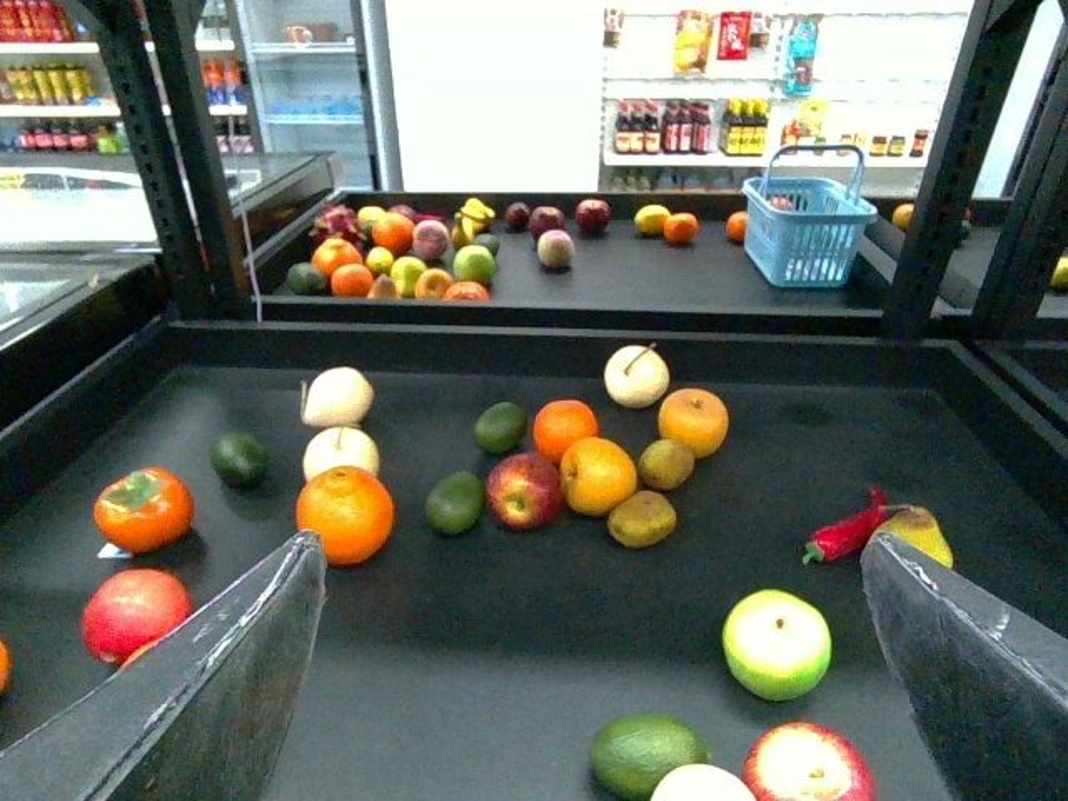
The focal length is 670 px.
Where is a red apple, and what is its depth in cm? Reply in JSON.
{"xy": [526, 491], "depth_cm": 69.8}
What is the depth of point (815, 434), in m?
0.89
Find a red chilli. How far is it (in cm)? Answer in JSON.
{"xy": [843, 531], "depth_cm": 67.9}
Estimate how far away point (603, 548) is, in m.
0.70
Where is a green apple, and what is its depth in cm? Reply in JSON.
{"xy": [776, 643], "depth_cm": 52.4}
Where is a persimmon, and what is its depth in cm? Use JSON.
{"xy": [144, 506], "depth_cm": 67.1}
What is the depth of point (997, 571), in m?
0.67
